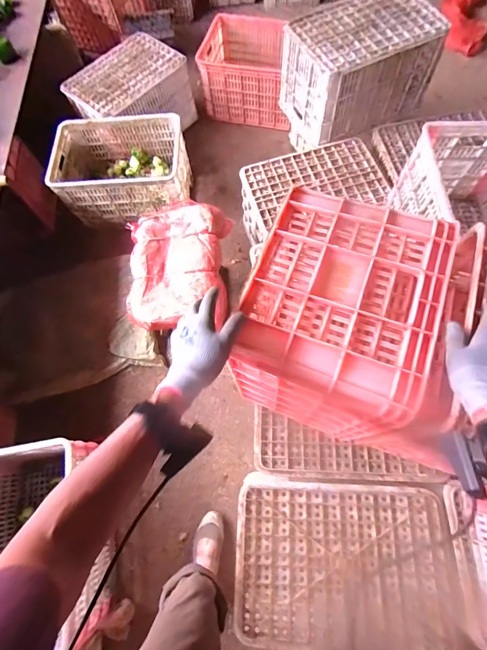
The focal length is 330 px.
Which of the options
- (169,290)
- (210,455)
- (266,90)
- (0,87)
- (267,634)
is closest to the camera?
(267,634)

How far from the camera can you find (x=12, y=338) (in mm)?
1270

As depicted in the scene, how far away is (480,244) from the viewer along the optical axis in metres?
0.519

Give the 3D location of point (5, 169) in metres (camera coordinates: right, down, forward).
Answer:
(-0.871, -0.568, 1.214)

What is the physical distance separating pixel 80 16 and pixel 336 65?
1559 mm

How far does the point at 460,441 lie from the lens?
1.278 feet

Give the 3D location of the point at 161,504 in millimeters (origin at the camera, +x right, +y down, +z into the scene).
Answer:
(-281, 613, 1134)

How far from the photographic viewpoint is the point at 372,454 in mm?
898

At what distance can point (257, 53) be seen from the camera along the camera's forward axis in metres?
1.675

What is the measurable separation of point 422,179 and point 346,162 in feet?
1.354

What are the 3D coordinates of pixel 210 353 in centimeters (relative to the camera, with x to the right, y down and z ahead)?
(-4.3, 3.7, 42.7)

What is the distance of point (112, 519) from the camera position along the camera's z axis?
0.336m

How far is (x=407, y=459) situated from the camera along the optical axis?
881mm

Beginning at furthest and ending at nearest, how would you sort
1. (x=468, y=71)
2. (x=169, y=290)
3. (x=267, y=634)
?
(x=468, y=71), (x=169, y=290), (x=267, y=634)

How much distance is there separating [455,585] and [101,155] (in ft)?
6.311

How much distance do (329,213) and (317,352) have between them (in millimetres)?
247

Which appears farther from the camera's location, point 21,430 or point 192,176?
point 192,176

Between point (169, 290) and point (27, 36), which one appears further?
point (27, 36)

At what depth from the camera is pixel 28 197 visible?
4.229 feet

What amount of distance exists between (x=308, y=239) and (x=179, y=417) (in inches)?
13.77

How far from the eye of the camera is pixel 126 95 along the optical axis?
1.421 meters

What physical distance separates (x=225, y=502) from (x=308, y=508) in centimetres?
37.4

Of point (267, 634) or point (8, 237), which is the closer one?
point (267, 634)
